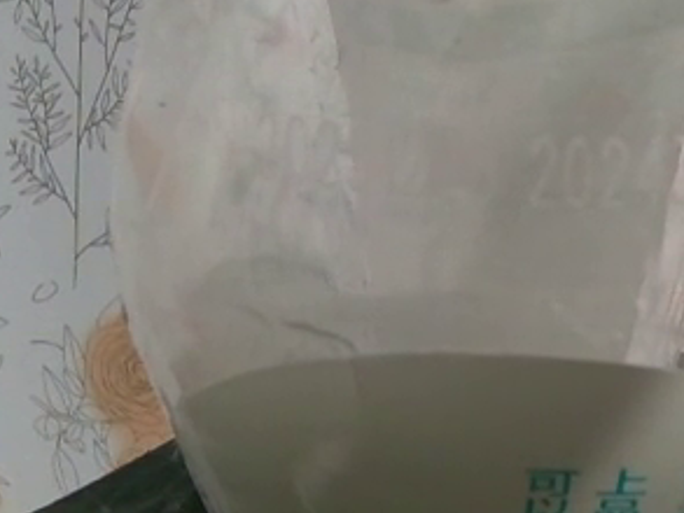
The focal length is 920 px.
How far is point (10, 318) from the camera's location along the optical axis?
337mm

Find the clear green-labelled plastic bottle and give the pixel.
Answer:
(526, 211)

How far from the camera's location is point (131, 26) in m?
0.307

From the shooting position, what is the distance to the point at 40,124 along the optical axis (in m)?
0.322

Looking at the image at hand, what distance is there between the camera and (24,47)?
319mm

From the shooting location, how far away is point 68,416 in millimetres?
336

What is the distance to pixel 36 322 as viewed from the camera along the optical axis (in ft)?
1.096
